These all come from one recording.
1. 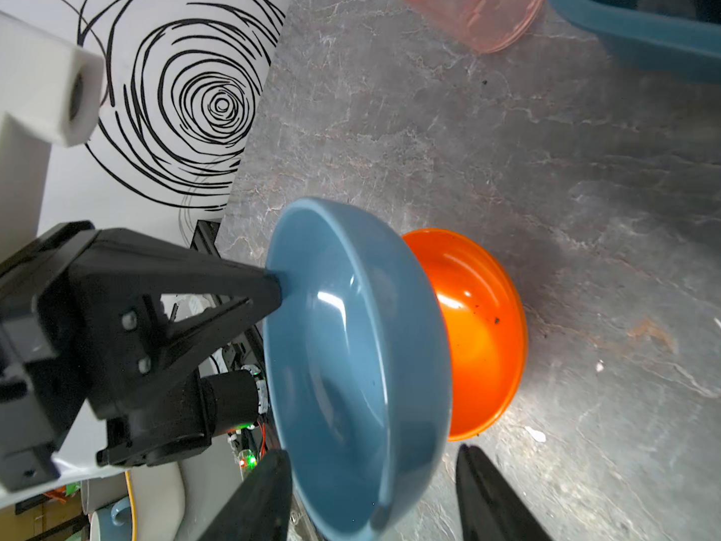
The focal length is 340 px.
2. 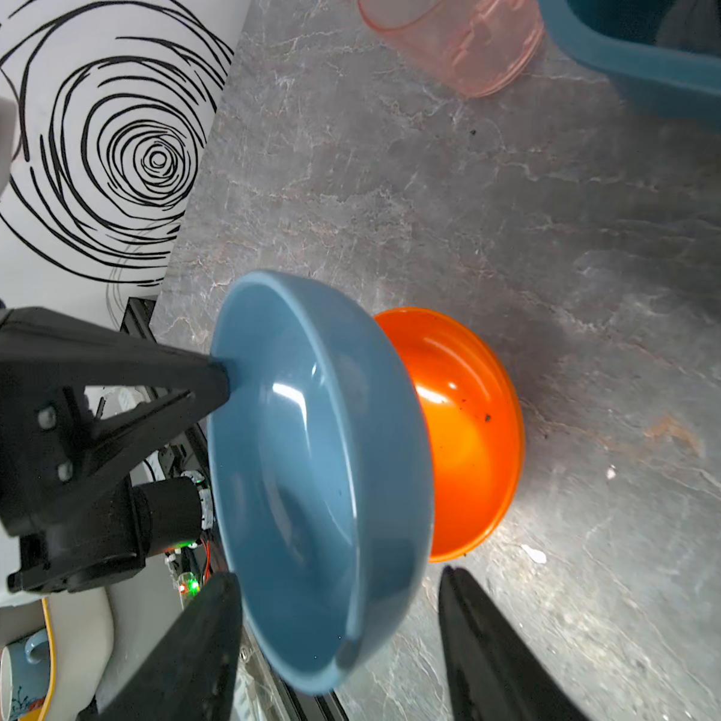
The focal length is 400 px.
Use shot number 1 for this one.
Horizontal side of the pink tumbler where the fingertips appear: left
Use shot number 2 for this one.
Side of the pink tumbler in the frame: right.
